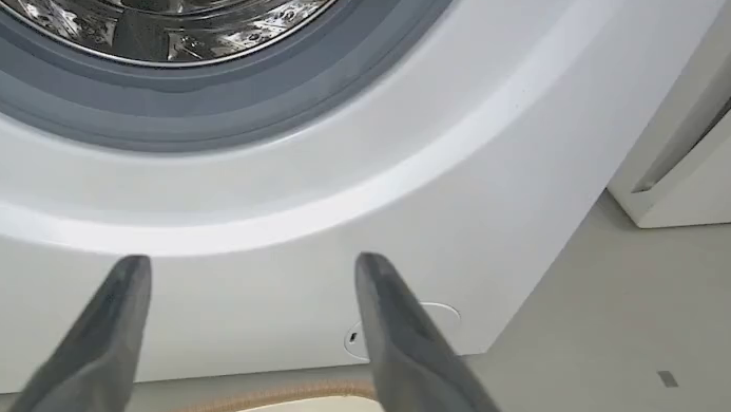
From the camera, how far is the surface at <309, 111>?
Around 12.9 inches

What distance is the surface at <333, 182> from the camera at?
Around 14.9 inches

depth from camera for the surface at <52, 55>
Around 12.7 inches

What is the distance between the surface at <264, 83> and the surface at <309, 111>, measured point to point?
Around 1.5 inches

Can you measure the surface at <14, 112> to the surface at <399, 50>?
Around 9.0 inches

Say how far the surface at <323, 152> is from the surface at <52, 55>.
Around 7.7 inches

